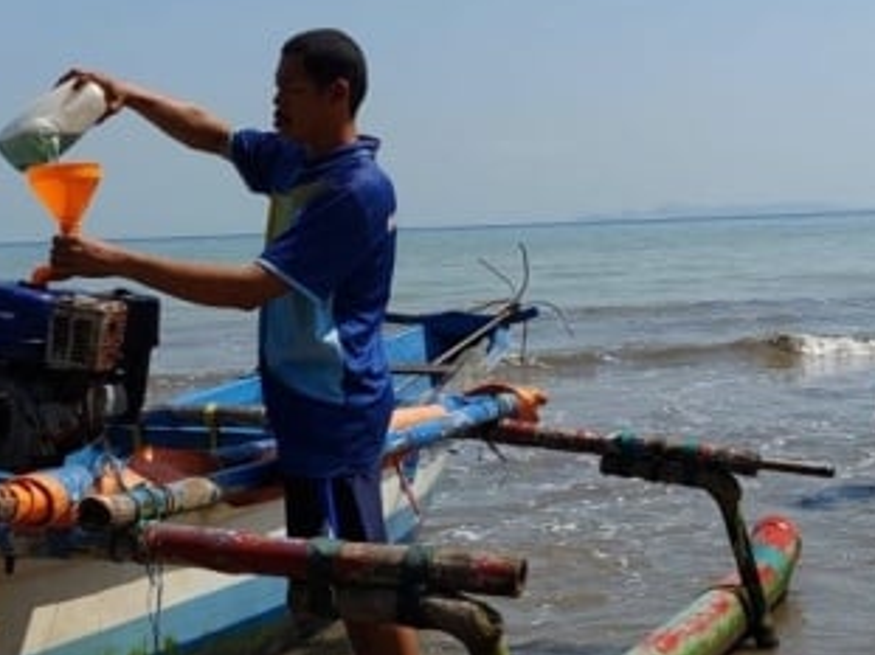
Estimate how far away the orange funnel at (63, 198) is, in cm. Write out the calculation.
Edge pixels: (24, 176), (102, 176)
Actual size ≈ 19.7 cm
Size in the image = 102 - 24 = 78 px
Focal length ≈ 1530 px
Distance = focal length × actual size / size in the image = 1530 × 19.7 / 78 = 386.4 cm
